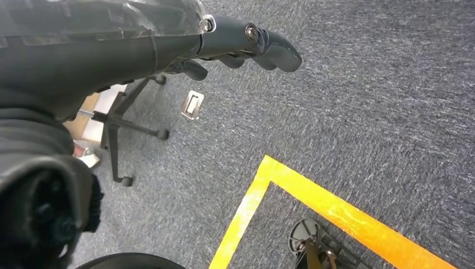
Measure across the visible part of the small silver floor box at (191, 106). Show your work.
Physical size ~ 9.8 cm
Edge pixels: (188, 117), (197, 92)
Size in the image = sqrt((197 - 188)**2 + (117 - 92)**2) = 27 px
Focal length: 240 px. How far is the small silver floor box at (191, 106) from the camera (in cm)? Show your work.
Distance from the camera = focal length * physical size / size in the image = 240 * 9.8 / 27 = 87.1 cm
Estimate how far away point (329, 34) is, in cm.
58.9
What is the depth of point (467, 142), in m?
0.395
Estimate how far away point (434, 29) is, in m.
0.452
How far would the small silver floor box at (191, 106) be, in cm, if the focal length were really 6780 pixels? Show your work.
Distance from the camera = focal length * physical size / size in the image = 6780 * 9.8 / 27 = 2460.9 cm
